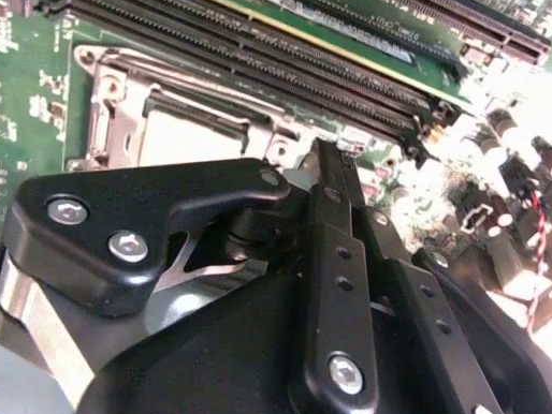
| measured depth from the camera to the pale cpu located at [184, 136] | 170 mm |
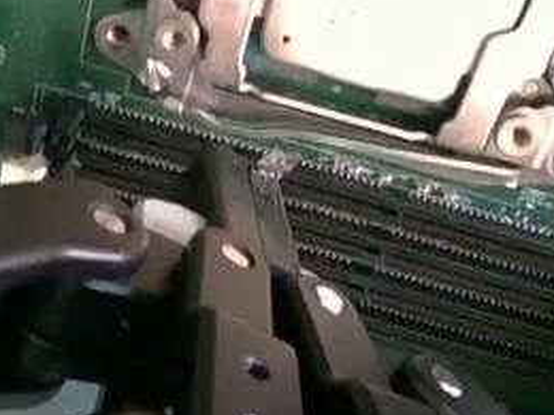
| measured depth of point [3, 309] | 101 mm |
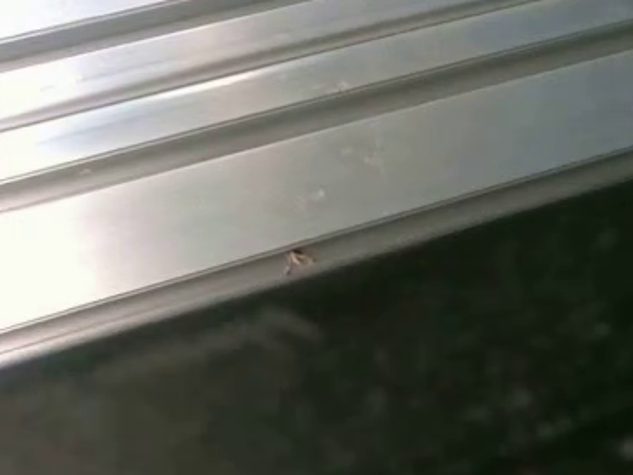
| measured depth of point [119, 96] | 196 mm |
